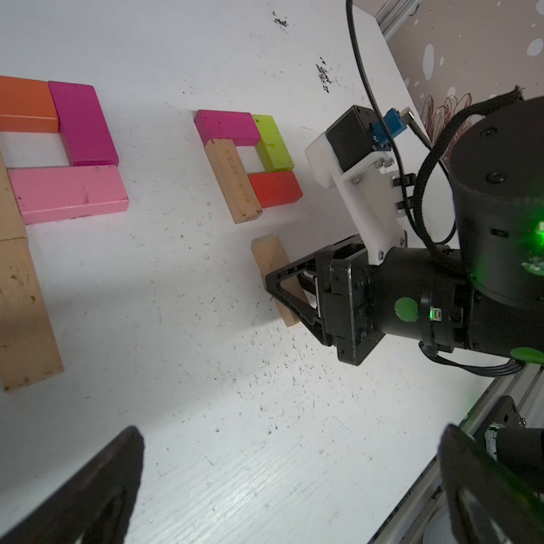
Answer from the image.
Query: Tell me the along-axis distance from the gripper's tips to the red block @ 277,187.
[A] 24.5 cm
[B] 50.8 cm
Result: A
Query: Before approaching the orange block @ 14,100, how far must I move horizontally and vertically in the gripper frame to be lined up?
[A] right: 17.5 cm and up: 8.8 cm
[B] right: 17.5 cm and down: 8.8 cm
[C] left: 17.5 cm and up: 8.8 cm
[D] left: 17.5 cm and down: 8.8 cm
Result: C
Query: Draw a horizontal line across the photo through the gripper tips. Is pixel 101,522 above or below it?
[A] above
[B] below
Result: B
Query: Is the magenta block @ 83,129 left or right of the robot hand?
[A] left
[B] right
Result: A
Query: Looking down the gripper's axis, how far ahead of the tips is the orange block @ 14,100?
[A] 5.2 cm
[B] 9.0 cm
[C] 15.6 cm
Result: C
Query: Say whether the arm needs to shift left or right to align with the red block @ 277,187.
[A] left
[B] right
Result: A
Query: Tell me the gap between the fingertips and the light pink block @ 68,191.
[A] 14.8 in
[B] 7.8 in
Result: B
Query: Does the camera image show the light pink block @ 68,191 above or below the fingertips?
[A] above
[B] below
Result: A
